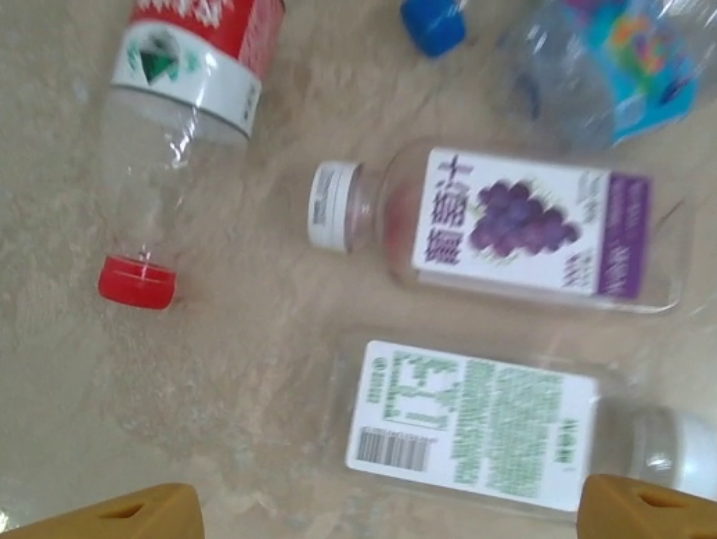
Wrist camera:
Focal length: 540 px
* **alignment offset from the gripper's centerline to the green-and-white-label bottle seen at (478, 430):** 37 mm to the right and 67 mm down
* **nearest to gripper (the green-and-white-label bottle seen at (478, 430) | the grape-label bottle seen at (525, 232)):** The green-and-white-label bottle
